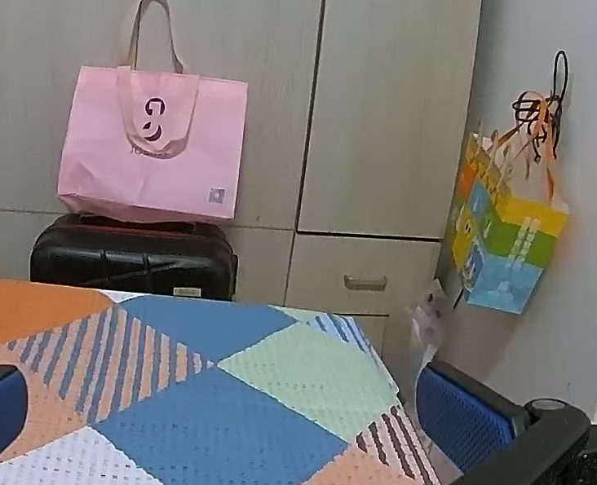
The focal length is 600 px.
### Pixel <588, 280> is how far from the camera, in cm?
about 81.2 cm

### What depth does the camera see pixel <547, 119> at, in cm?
about 90.4 cm

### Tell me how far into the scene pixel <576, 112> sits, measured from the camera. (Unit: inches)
about 34.6 in

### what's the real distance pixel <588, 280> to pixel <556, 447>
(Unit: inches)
about 32.7 in

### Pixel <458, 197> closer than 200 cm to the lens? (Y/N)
Y

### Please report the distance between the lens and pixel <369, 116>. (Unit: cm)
about 122.3 cm

